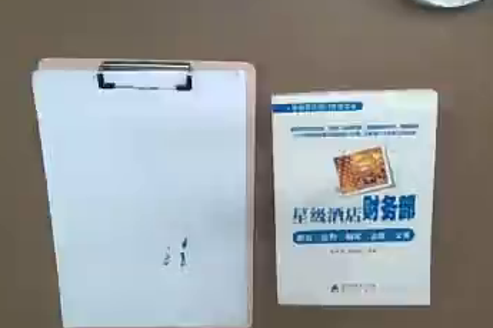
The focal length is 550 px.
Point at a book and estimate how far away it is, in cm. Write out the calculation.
Location: (353, 151)
Edges: (275, 197), (432, 197)
Size in the image = 432 - 275 = 157 px
Real size ~ 16.9 cm
Distance = focal length * real size / size in the image = 550 * 16.9 / 157 = 59.2 cm
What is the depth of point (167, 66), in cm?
56.3
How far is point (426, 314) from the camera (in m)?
0.66
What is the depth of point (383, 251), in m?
0.61
